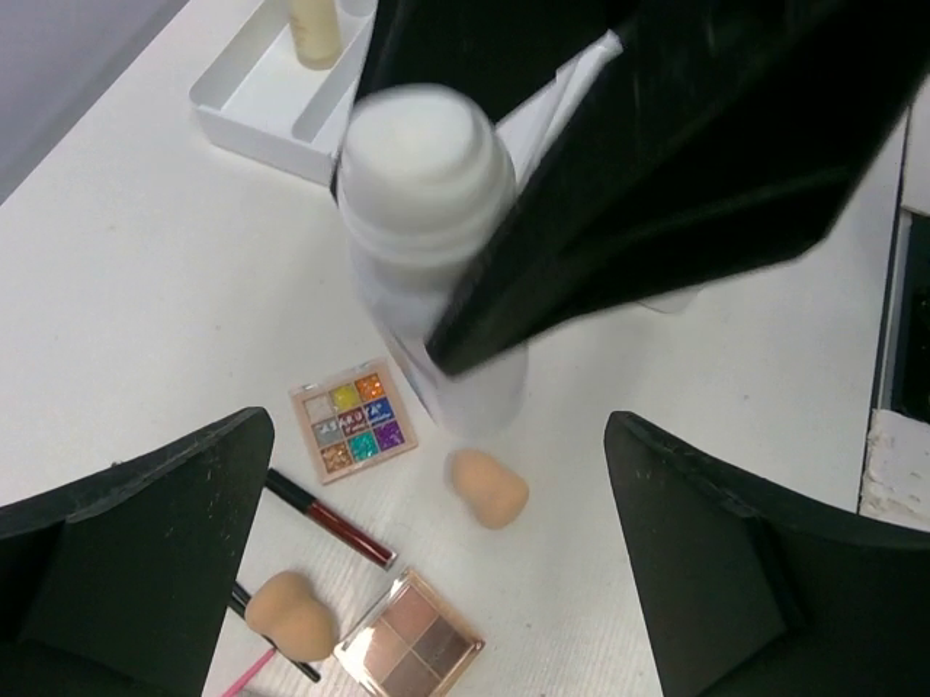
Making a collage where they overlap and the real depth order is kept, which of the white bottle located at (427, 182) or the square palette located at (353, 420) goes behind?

the square palette

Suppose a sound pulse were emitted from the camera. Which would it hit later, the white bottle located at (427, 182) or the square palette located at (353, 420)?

the square palette

